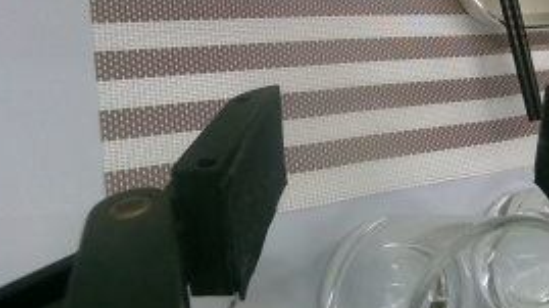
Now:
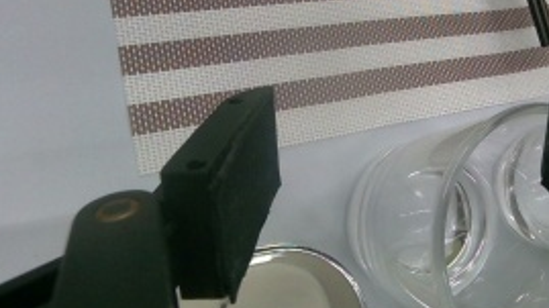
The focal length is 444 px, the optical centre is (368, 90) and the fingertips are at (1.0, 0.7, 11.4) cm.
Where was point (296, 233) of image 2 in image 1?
[268, 305]
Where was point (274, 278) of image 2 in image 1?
out of view
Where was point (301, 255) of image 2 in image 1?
out of view
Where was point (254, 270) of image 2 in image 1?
out of view
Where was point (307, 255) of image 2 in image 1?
out of view
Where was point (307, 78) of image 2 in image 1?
[290, 145]
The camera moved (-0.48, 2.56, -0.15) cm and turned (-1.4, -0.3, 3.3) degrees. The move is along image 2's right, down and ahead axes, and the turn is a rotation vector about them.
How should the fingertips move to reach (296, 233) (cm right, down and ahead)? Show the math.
In image 1: (268, 305)
Lens distortion: small
With the camera's turn undone = (268, 305) rotated by (1.4, 0.3, -3.3) degrees = (284, 297)
Parallax in y = 297 - 233 = 64 px
Pixels from centre = 297 - 90 = 207 px
Depth = (focal length * move down - pixels from centre * move ahead) / parallax = (444 * 2.56 - 207 * (-0.15)) / 64 = (1136.64 - (-31.05)) / 64 = 1167.69 / 64 = 18.2 cm
Right of the camera = (x - centre x) * depth / focal length = (296 - 368) * 18.2 / 444 = -3.0 cm
Down from the camera = (y - centre y) * depth / focal length = (233 - 90) * 18.2 / 444 = 5.9 cm
From the fingertips = (right, down, depth) - fingertips = (-3.0, 5.9, 18.2) - (1.0, 0.7, 11.4) = (-4.0, 5.2, 6.8) cm
Between the fingers? no
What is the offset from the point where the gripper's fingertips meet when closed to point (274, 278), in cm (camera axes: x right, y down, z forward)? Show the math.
In image 1: out of view, so can't triangulate
Estimated depth: about 16.1 cm
Right of the camera = (x - centre x) * depth / focal length = (274 - 368) * 16.1 / 444 = -3.4 cm
Down from the camera = (y - centre y) * depth / focal length = (278 - 90) * 16.1 / 444 = 6.8 cm
From the fingertips = (right, down, depth) - fingertips = (-3.4, 6.8, 16.1) - (1.0, 0.7, 11.4) = (-4.4, 6.1, 4.7) cm
Between the fingers? no
